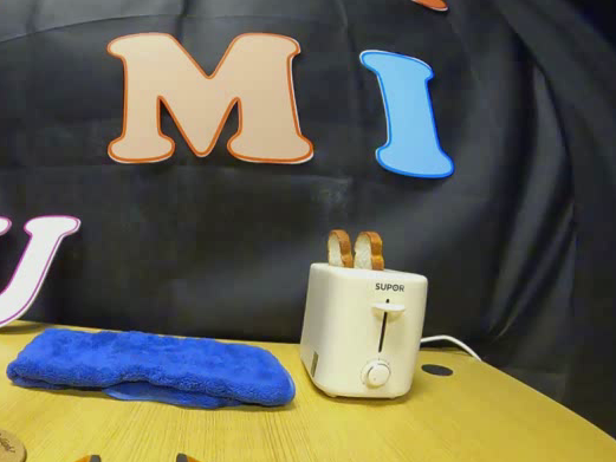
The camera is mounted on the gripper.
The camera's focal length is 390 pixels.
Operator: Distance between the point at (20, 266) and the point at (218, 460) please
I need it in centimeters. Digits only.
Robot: 61
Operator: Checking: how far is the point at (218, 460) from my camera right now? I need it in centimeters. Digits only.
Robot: 25
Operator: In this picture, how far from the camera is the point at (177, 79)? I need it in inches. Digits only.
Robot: 27
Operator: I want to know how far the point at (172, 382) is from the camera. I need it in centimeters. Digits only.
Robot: 35
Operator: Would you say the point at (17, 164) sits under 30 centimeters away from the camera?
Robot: no
